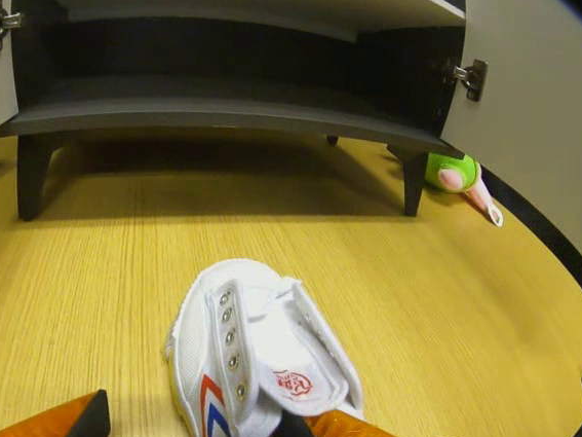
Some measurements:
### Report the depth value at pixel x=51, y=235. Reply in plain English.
Somewhere near 255 millimetres.

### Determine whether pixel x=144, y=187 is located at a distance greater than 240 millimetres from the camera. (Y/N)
Y

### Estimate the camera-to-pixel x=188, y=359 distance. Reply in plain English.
I'd estimate 147 millimetres.

